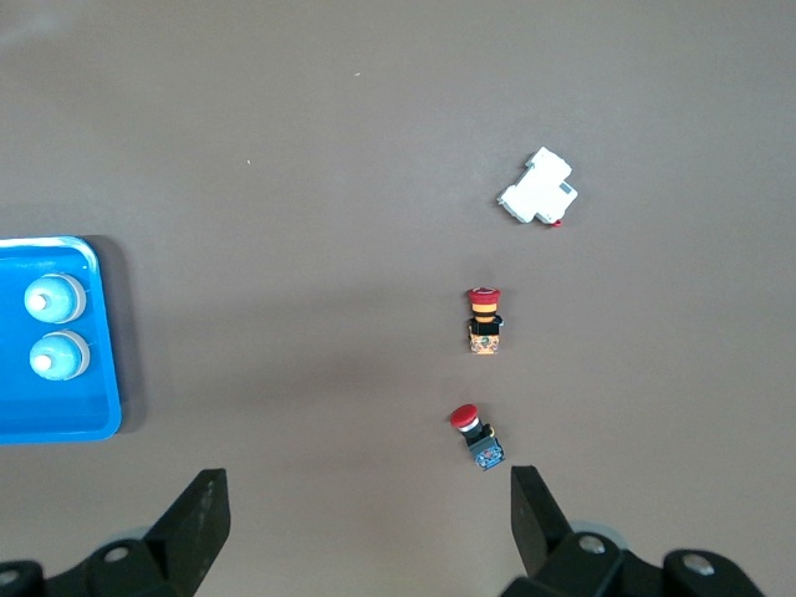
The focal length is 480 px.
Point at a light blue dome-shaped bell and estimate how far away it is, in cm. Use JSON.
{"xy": [59, 355], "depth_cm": 59.3}
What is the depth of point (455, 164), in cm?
57.4
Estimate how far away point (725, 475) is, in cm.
61.8
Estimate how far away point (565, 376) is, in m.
0.607
